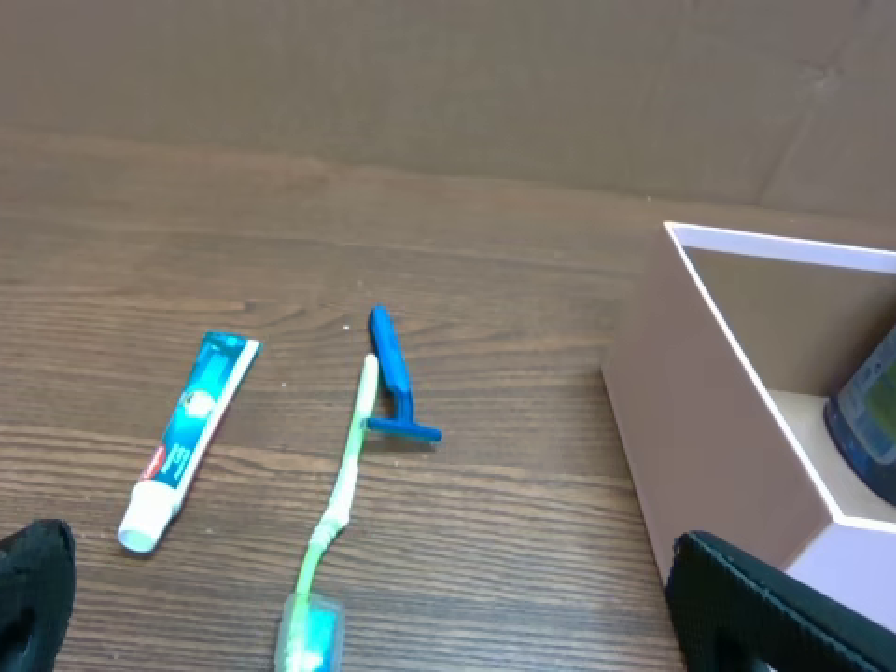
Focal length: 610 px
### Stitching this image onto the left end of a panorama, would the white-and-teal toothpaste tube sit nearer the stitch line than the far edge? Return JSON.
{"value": "no"}

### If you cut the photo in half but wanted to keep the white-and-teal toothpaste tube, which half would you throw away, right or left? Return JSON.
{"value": "right"}

